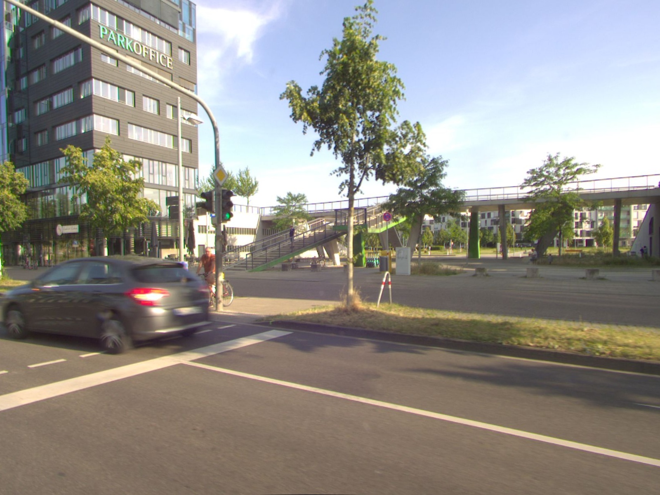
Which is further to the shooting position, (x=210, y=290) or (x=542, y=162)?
(x=542, y=162)

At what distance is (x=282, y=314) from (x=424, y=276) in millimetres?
13241

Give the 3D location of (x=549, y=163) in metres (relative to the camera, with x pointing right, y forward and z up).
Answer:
(19.10, 36.59, 7.01)

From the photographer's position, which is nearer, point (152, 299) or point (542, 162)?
point (152, 299)

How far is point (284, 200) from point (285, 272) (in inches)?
931

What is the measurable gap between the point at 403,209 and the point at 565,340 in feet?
59.2

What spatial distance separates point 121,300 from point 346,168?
5.55 m

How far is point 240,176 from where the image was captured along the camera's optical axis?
65854mm

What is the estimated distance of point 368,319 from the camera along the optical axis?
856cm

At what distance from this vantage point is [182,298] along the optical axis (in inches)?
233

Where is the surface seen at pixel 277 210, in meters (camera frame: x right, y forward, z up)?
(-6.39, 48.54, 4.30)

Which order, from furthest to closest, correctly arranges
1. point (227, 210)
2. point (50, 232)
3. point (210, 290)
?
1. point (50, 232)
2. point (227, 210)
3. point (210, 290)

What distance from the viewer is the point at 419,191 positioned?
27.0 m

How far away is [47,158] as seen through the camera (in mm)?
41748

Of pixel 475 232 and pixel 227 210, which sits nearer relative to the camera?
pixel 227 210

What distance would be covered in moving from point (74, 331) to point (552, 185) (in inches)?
1499

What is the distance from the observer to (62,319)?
649 cm

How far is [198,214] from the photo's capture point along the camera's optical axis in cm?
5511

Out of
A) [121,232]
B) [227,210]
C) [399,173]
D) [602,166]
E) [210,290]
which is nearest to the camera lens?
[210,290]

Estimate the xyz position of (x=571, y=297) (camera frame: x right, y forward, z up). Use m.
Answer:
(8.13, 14.09, -1.62)

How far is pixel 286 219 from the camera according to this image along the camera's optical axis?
46.5 meters

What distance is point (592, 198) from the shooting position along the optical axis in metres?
38.8

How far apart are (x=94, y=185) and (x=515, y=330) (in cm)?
1322
